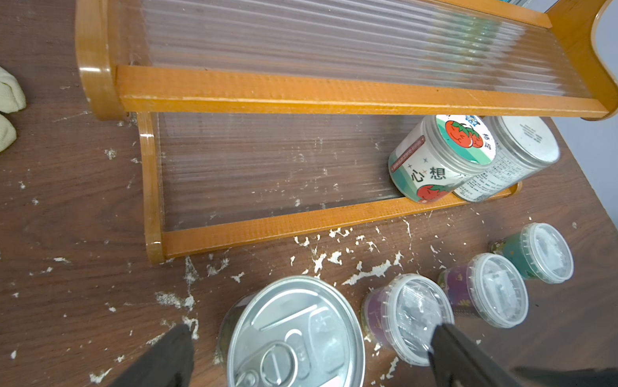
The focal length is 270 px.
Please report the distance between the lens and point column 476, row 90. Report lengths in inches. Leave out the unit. 8.6
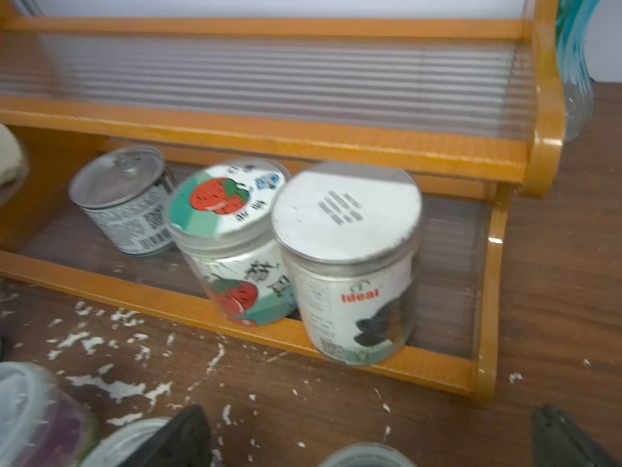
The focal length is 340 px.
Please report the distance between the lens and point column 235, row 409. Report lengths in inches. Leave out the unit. 10.0
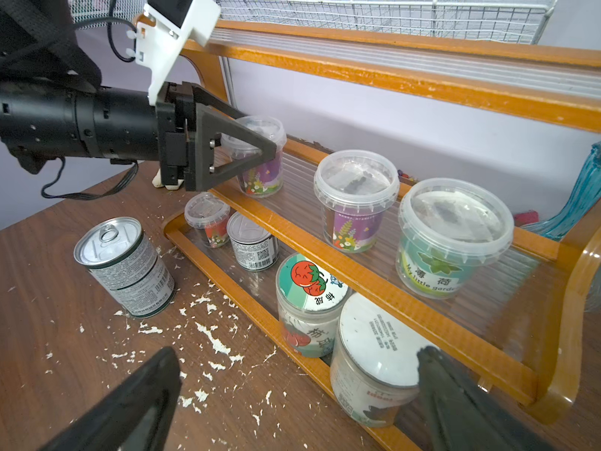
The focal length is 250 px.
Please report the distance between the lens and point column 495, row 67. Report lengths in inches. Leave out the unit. 6.3
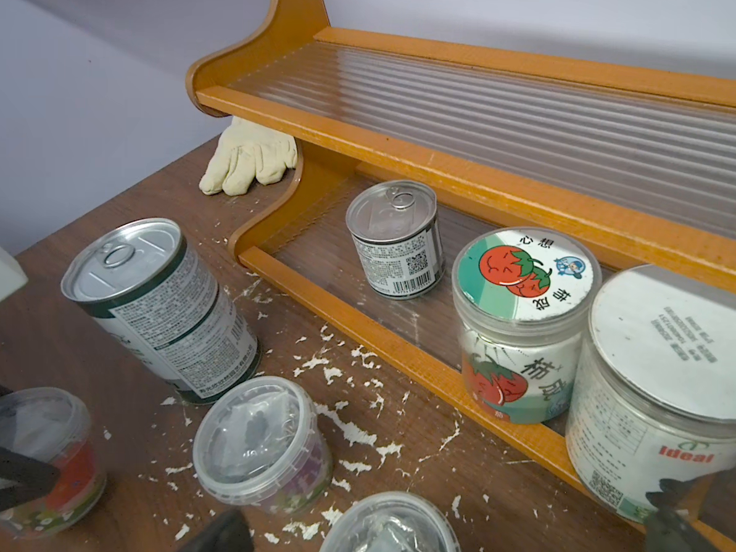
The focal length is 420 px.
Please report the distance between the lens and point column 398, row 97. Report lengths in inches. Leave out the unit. 11.5
